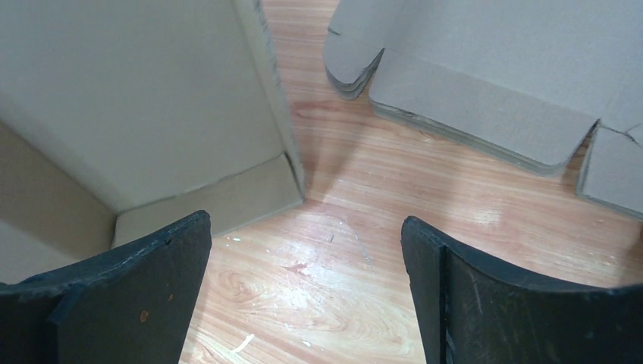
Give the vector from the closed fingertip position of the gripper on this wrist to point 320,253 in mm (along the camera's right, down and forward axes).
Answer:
(8, 53, 166)

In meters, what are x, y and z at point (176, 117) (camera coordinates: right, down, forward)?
(-0.113, -0.050, 0.259)

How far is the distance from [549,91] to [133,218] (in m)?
0.388

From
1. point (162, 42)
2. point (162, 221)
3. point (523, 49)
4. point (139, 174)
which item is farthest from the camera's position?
point (162, 221)

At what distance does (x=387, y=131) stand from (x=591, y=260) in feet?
0.619

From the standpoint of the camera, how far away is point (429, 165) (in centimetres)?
29.0

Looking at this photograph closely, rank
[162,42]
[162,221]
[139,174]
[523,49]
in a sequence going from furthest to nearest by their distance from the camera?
1. [162,221]
2. [139,174]
3. [523,49]
4. [162,42]

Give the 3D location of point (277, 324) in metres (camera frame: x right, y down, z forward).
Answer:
(-0.040, 0.143, 0.321)

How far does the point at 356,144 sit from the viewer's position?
0.314m

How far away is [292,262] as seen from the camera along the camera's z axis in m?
0.323

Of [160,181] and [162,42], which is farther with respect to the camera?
[160,181]

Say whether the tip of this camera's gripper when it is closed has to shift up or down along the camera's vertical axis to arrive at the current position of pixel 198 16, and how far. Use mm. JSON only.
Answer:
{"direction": "up", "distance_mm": 124}

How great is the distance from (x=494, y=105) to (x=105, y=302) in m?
0.280

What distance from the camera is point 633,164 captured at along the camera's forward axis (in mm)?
228

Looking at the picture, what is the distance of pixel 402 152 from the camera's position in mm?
299

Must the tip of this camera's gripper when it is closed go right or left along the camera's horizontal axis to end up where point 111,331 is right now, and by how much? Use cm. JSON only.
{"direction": "left", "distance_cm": 4.4}

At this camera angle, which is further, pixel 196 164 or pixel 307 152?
pixel 307 152

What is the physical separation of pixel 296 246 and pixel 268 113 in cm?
13.2

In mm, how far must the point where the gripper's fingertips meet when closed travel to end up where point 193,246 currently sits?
49

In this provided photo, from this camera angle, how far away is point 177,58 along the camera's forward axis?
226 millimetres

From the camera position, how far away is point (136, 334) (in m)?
0.089

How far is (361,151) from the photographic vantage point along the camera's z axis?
0.312m

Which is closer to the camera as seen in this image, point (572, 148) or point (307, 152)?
point (572, 148)

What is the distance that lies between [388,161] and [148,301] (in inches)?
9.55

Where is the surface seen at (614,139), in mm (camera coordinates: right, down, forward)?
(217, -29, 236)

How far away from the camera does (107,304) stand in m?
0.077

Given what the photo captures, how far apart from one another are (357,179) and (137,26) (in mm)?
209
